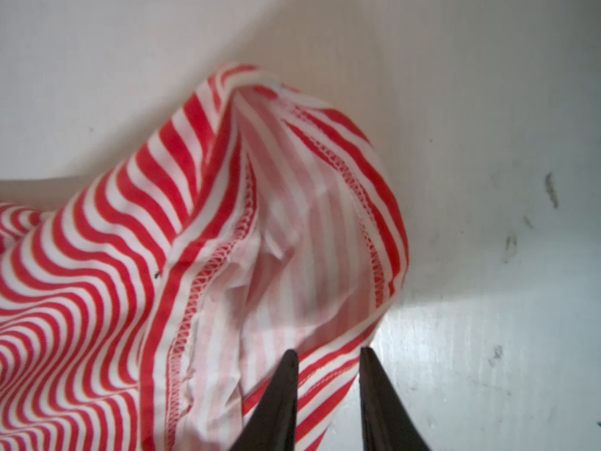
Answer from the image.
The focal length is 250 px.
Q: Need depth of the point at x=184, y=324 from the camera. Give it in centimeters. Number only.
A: 10.0
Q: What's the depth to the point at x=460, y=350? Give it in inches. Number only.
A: 3.9
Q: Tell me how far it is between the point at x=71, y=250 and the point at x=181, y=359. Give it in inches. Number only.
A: 2.1
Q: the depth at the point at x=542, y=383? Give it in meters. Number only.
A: 0.097
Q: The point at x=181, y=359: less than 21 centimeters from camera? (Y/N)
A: Y
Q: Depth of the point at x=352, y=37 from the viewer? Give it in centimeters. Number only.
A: 8.1
